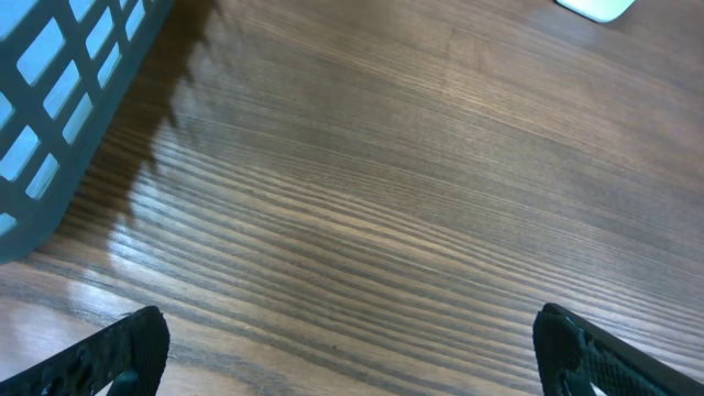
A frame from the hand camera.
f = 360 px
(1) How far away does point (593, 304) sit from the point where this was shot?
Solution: 27.5 centimetres
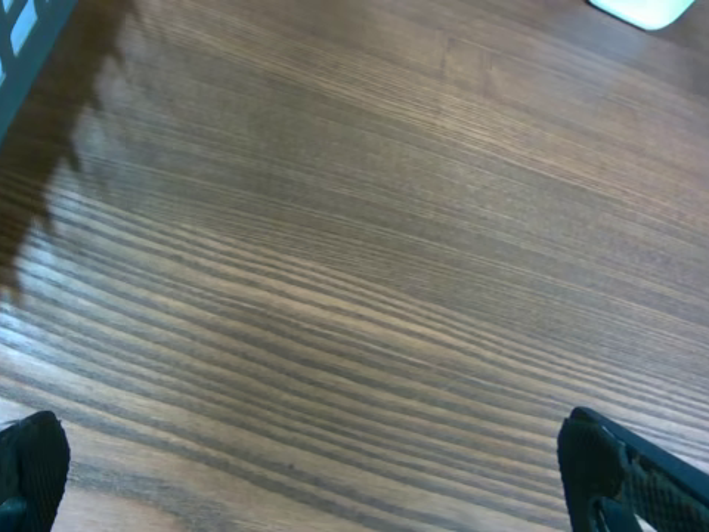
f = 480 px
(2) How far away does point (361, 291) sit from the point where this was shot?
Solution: 26.0 centimetres
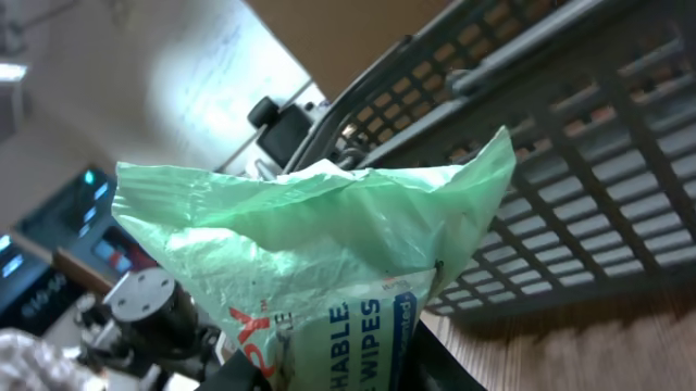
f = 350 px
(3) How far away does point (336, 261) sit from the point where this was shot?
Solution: 7.1 centimetres
